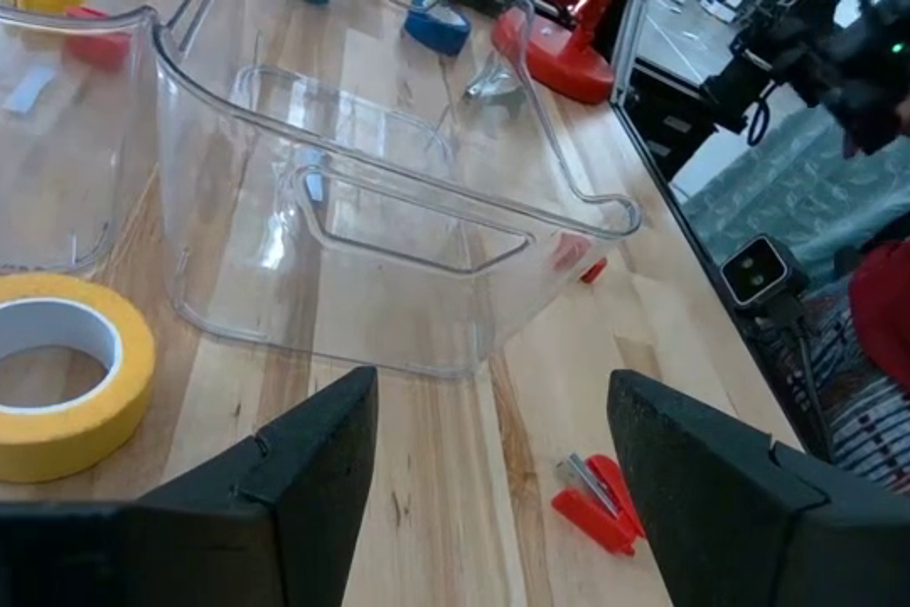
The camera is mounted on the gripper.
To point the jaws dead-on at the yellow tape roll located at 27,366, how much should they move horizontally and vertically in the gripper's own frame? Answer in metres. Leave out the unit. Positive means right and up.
-0.155, -0.027

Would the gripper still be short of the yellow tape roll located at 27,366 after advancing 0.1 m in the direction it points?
no

